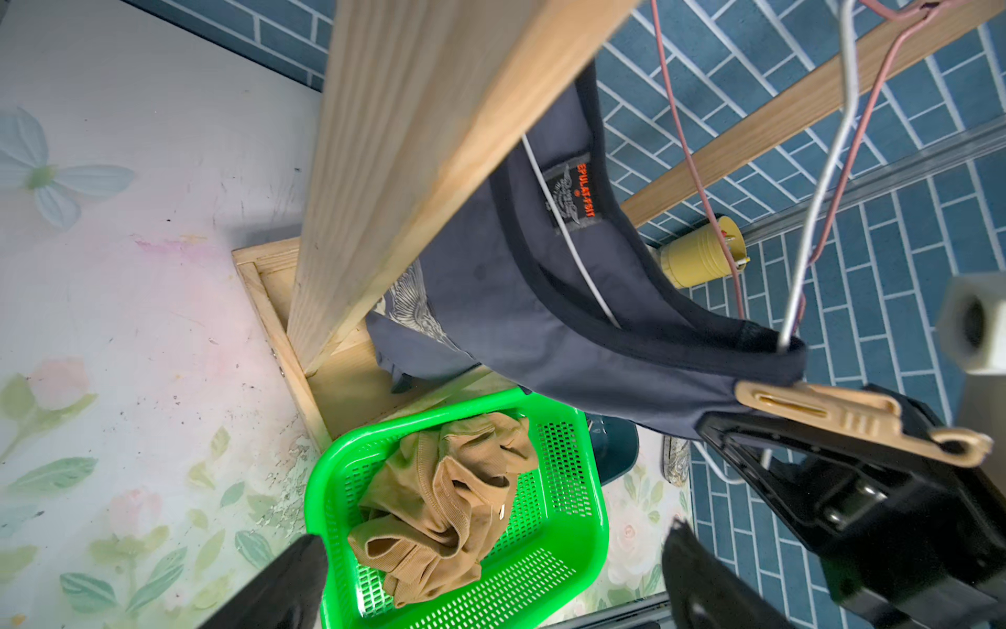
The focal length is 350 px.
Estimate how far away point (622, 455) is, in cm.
62.1
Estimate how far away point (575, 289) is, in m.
0.208
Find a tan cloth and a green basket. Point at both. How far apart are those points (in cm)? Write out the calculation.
Tan cloth: at (438, 499), depth ≈ 38.8 cm
Green basket: at (543, 564), depth ≈ 50.2 cm
Offset in the image plane ≈ 19.0 cm
Depth offset = 50.2 − 38.8 = 11.4 cm
Total distance = √(offset in the image plane² + depth offset²) = √(19.0² + 11.4²) = 22.2 cm
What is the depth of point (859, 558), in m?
0.174
